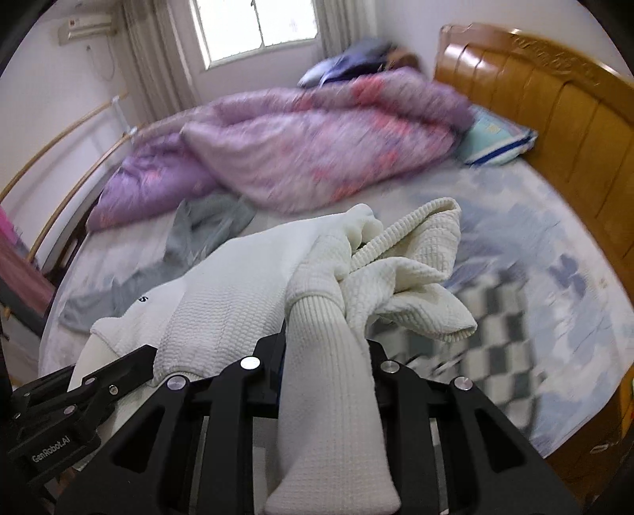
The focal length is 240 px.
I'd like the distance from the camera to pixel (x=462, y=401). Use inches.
That's 2.3 in.
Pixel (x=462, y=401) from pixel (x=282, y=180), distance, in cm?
Straight line: 64.9 cm.
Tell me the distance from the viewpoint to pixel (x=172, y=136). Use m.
Looks like 0.905 m.
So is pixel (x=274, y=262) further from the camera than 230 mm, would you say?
Nope.
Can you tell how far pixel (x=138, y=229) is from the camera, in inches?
28.1 in, roughly.
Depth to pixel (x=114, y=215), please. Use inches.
Depth: 28.5 in.
